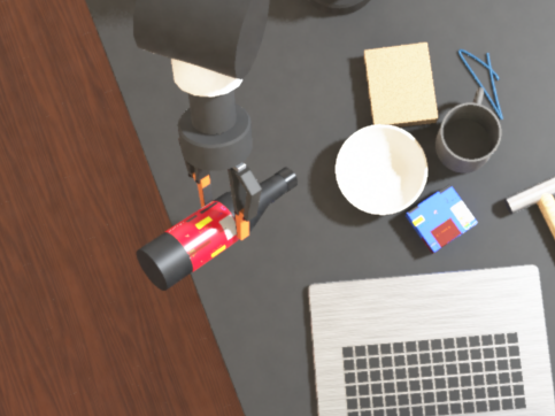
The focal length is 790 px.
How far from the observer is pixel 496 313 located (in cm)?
117.0

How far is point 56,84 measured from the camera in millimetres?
2313

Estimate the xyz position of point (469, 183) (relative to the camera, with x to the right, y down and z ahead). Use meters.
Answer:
(0.299, -0.038, 1.216)

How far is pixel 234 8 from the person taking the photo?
74.9cm

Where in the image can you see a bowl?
(382, 169)

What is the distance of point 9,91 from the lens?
2324mm

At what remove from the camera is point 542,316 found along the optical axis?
3.813ft

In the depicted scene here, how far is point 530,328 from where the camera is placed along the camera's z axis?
1.16 metres

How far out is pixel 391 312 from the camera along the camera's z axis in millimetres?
1187

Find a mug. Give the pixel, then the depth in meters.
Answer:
[468,136], 1.224 meters

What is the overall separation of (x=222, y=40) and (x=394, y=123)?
1.699 feet

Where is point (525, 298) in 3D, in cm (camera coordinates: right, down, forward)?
(37.3, 13.6, 116.9)

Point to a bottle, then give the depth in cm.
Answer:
[203, 235], 97.7 cm

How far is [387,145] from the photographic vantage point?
1.23 metres
